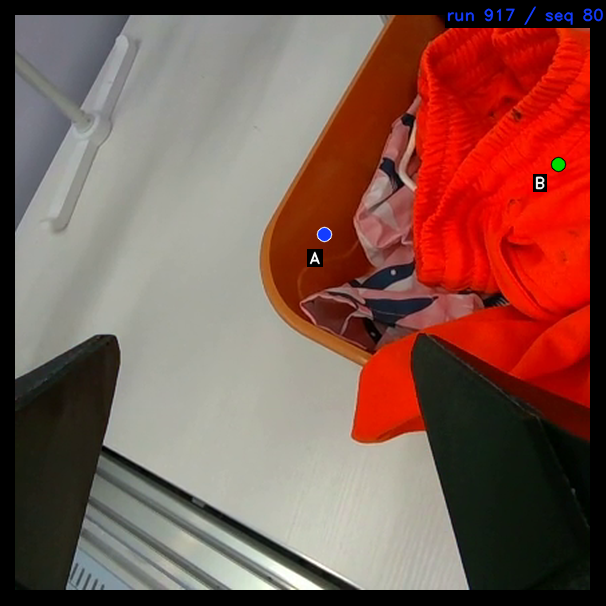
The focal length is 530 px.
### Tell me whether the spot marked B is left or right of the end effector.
Right.

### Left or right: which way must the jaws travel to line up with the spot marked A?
Right.

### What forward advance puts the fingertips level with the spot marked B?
0.168 metres.

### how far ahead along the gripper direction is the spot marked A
0.209 metres.

